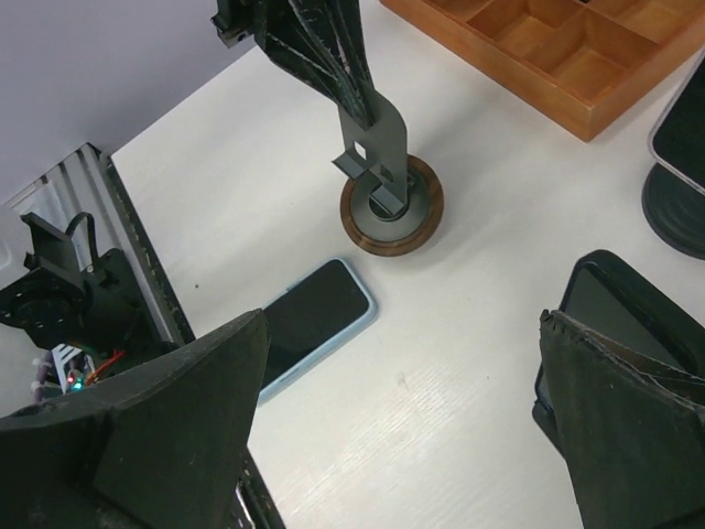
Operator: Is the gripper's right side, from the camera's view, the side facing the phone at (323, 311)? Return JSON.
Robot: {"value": "no"}
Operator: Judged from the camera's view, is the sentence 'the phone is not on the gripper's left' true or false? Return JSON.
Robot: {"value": "false"}
